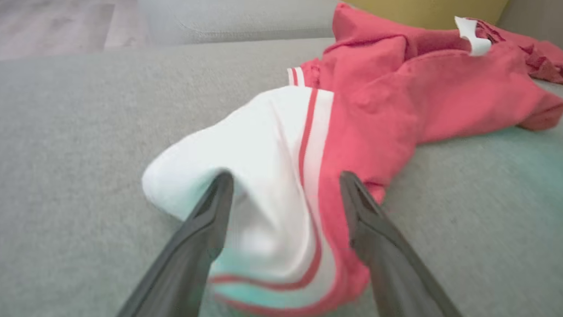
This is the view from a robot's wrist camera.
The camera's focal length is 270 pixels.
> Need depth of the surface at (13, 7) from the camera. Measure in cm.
164.7
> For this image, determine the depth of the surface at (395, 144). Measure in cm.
15.3
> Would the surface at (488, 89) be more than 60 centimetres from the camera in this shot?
No
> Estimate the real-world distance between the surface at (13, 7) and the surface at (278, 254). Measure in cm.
254.4
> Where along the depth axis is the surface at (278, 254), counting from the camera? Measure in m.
0.099
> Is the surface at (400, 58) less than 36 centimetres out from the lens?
Yes
